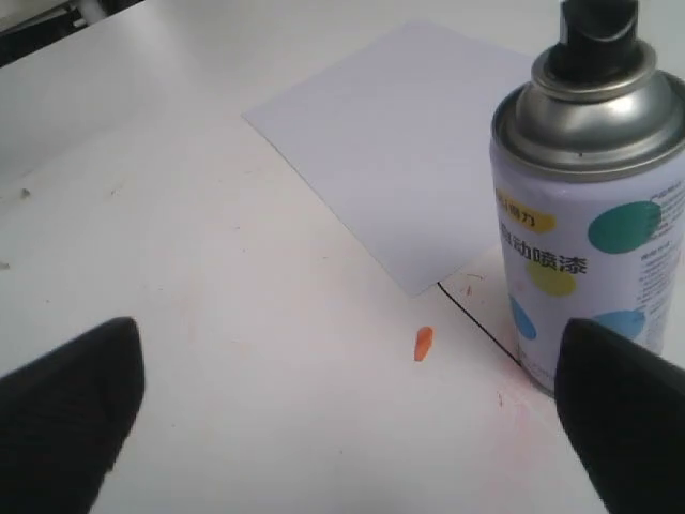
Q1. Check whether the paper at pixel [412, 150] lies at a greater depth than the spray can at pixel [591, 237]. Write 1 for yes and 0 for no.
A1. 1

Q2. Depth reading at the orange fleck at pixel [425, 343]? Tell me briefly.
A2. Close to 28.1 centimetres.

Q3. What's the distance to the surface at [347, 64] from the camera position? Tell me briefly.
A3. It's roughly 53.0 centimetres from the lens.

